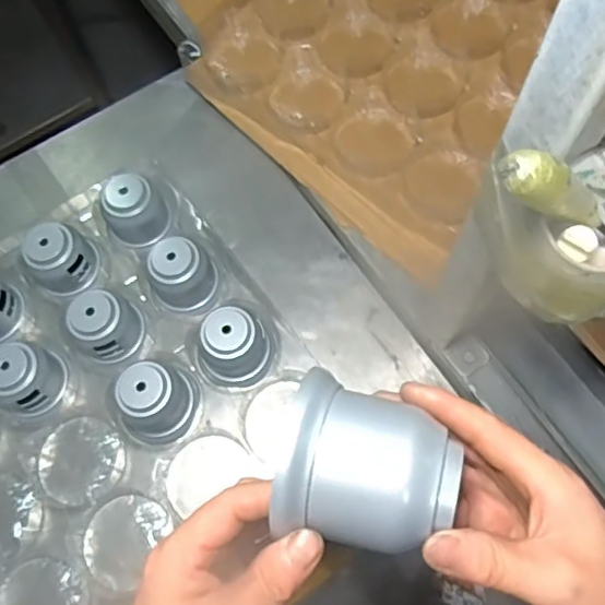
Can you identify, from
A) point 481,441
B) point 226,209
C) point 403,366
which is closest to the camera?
point 481,441

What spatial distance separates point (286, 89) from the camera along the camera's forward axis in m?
0.822

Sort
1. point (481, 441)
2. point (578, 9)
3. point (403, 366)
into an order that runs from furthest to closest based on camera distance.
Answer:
point (403, 366) → point (481, 441) → point (578, 9)

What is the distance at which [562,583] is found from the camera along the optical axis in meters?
0.272

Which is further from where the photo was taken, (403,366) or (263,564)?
(403,366)

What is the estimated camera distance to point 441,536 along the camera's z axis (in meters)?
0.283

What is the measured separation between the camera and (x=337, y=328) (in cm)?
75.8

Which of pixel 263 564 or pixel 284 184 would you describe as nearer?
pixel 263 564

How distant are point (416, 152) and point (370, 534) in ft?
1.905

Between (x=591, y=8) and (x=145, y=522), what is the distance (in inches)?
25.11

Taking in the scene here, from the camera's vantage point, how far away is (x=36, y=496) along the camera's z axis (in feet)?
2.265

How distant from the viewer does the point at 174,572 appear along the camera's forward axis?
27.5 cm

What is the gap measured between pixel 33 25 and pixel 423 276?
56.65 inches

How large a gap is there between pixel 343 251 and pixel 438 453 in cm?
51.2

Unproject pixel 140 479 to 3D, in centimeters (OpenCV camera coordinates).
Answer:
(-17.9, 19.6, 68.0)

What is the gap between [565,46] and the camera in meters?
0.287

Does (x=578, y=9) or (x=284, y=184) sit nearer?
(x=578, y=9)

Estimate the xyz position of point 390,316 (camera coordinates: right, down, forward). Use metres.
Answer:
(0.107, 0.017, 0.749)

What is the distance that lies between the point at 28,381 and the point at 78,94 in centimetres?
135.6

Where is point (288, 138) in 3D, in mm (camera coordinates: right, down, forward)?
(-18, -213, 798)

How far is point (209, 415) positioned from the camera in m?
0.713

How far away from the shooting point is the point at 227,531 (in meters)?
0.284

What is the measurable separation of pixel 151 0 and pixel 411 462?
89.5 cm
